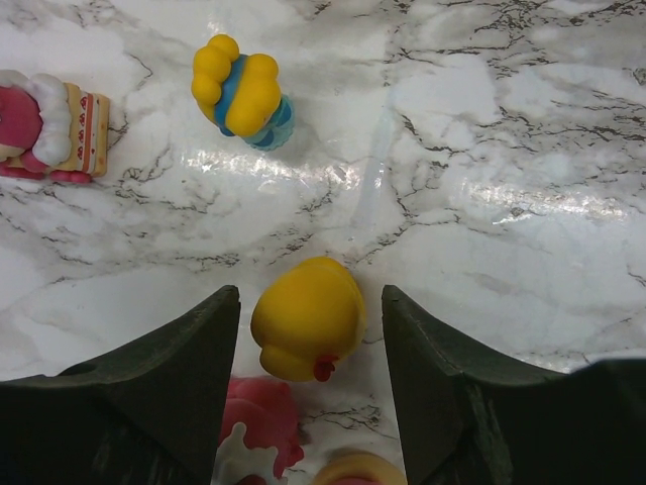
The camera sees the spot at (3, 261) at a depth of 20.0 centimeters.
The actual distance between the spot at (360, 20) and the spot at (174, 405) is close to 16.3 centimeters.
The estimated depth of the spot at (374, 386) from the camera is 17.6 centimeters.
